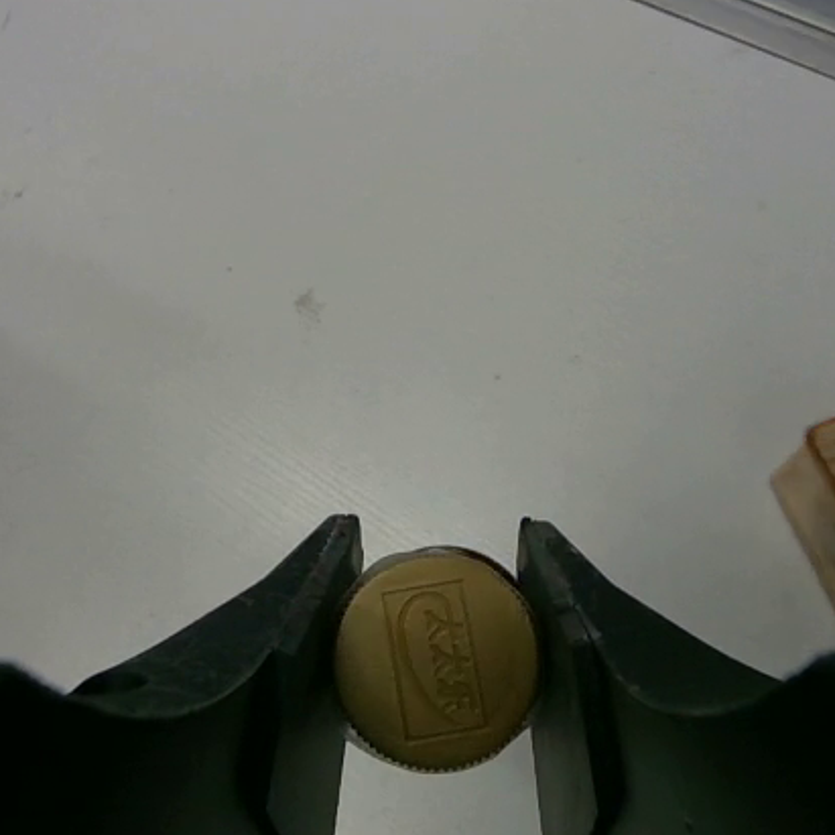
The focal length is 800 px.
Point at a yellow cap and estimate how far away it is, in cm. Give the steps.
Location: (437, 653)
Edge pixels: (436, 549), (436, 771)
Size in the image = 771 − 549 = 222 px
True size ≈ 2.9 cm
Distance = focal length × true size / size in the image = 800 × 2.9 / 222 = 10.5 cm
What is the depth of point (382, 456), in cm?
38.8
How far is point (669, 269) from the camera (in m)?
0.406
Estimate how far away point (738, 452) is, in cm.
37.4
